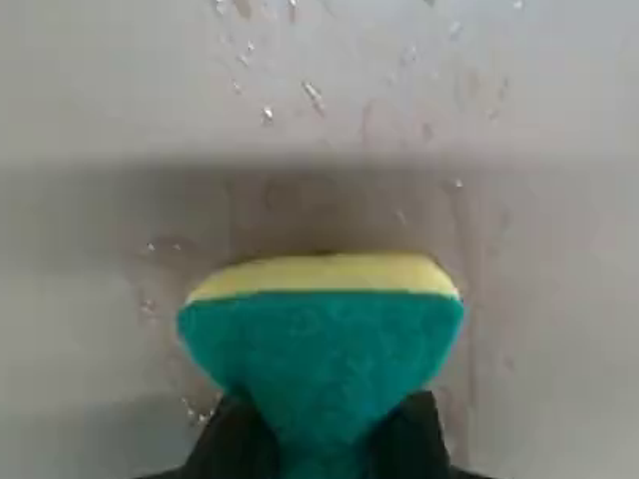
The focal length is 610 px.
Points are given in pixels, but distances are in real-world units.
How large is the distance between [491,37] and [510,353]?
8.7 centimetres

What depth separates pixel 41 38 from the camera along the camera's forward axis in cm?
15.3

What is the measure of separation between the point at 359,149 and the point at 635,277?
8.5 centimetres

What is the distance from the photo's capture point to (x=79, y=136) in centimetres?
15.9

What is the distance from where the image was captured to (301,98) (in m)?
0.154

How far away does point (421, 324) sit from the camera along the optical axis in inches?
4.98

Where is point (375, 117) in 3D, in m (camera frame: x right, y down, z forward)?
(0.014, -0.031, 0.155)

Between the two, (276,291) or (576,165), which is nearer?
(276,291)

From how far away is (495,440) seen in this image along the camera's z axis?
0.586 feet

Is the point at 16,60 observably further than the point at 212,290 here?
Yes

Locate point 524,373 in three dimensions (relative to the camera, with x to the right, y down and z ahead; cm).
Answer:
(5.9, 3.9, 17.3)

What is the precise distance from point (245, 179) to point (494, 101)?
67 mm

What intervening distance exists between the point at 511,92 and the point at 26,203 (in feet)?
0.421

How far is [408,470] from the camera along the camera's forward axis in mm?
110

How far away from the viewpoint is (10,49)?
154mm

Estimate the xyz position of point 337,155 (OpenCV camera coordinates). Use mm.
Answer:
(5, -22, 158)

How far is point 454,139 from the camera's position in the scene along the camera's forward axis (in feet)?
0.510

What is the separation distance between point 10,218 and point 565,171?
0.146 metres

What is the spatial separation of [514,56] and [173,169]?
0.300 feet

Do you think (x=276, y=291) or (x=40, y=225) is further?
(x=40, y=225)

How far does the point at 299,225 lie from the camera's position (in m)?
0.163
